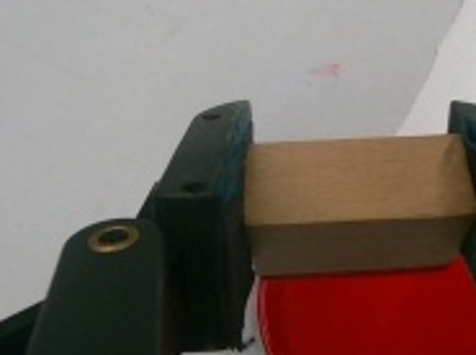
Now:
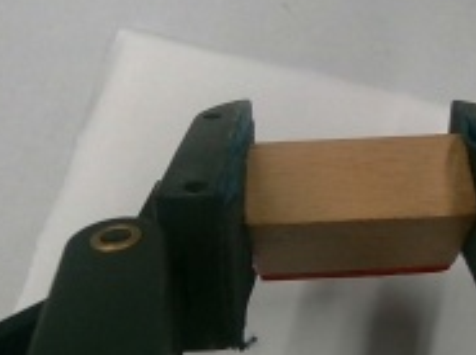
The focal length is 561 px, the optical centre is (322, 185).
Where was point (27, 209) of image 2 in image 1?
[429, 34]
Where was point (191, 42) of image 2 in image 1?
out of view
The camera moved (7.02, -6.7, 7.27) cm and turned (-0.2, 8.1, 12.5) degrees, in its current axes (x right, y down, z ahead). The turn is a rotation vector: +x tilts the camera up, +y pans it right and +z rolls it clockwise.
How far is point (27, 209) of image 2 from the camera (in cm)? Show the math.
Same point in image 1: (429, 34)
Lens distortion: small
Corrected for the turn = (429, 34) rotated by (0.2, -8.1, -12.5) degrees = (314, 23)
Disparity in x = 314 - 27 = 287 px
Pixels from centre = 314 - 322 = -8 px
Depth = (focal length * move right - pixels from centre * move ahead) / disparity = (561 * 7.02 - (-8) * 7.27) / 287 = (3938.22 - (-58.16)) / 287 = 3996.38 / 287 = 13.9 cm
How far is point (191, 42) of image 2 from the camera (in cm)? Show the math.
Same point in image 1: out of view, so can't triangulate
Depth: about 15.3 cm
